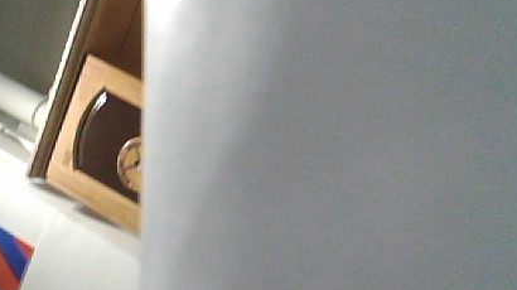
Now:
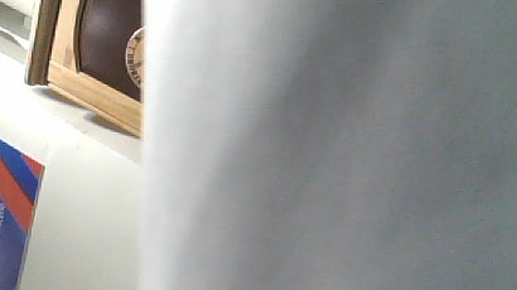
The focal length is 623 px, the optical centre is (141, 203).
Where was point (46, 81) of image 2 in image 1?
[45, 176]
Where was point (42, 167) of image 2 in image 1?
[31, 248]
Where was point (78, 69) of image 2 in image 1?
[75, 169]
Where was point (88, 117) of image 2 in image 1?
[79, 209]
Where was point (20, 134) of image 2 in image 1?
[15, 219]
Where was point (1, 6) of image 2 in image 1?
[1, 111]
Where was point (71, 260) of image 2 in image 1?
out of view
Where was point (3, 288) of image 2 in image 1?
out of view
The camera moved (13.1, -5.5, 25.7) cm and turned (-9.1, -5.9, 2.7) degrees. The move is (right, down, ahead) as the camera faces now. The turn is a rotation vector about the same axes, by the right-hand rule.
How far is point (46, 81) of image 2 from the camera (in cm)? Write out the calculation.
Same point in image 1: (45, 176)
Lens distortion: small
Corrected for the turn = (45, 176) rotated by (9.1, 5.9, -2.7) degrees = (105, 79)
Parallax in x = 105 - 46 = 59 px
Pixels from centre = 105 - 141 = -36 px
Depth = (focal length * move right - pixels from centre * move ahead) / parallax = (623 * 13.1 - (-36) * 25.7) / 59 = (8161.3 - (-925.2)) / 59 = 9086.5 / 59 = 154.0 cm
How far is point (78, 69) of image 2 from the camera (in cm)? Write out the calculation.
Same point in image 1: (75, 169)
Lens distortion: small
Corrected for the turn = (75, 169) rotated by (9.1, 5.9, -2.7) degrees = (135, 70)
Parallax in x = 135 - 78 = 57 px
Pixels from centre = 135 - 141 = -6 px
Depth = (focal length * move right - pixels from centre * move ahead) / parallax = (623 * 13.1 - (-6) * 25.7) / 57 = (8161.3 - (-154.2)) / 57 = 8315.5 / 57 = 145.9 cm
